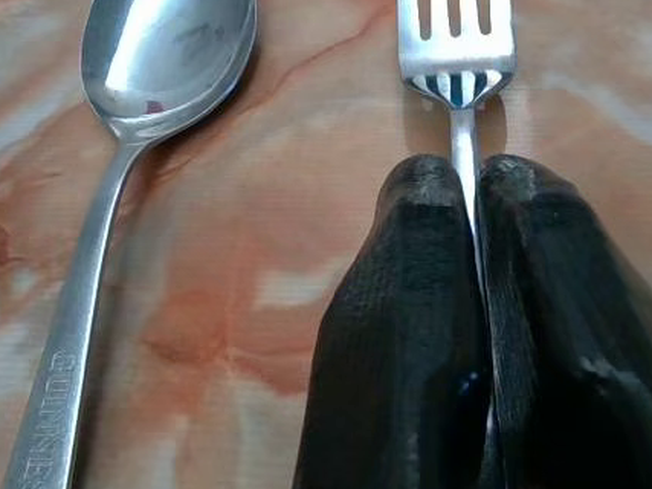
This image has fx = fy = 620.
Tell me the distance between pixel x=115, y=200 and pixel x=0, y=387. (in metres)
I'd say 0.03 metres.
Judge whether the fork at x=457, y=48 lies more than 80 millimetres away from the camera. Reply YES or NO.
YES
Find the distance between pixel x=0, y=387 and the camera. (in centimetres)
That's 10 centimetres.
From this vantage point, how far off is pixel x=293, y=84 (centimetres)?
That's 13 centimetres.
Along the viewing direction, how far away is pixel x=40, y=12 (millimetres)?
The camera is 164 millimetres from pixel x=40, y=12.
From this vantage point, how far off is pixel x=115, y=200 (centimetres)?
Depth: 12 centimetres.
